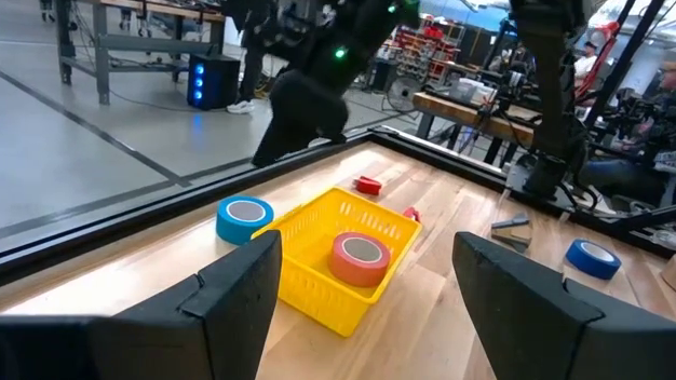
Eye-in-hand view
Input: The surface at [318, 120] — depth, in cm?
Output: about 27.7 centimetres
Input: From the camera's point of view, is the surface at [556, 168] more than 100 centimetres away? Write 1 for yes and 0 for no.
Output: 0
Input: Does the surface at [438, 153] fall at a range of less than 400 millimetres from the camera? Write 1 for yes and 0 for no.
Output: 0
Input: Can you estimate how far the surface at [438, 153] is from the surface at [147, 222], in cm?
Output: about 67.3 centimetres
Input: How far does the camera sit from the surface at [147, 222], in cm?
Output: about 34.6 centimetres
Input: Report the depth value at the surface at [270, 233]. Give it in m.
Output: about 0.101 metres
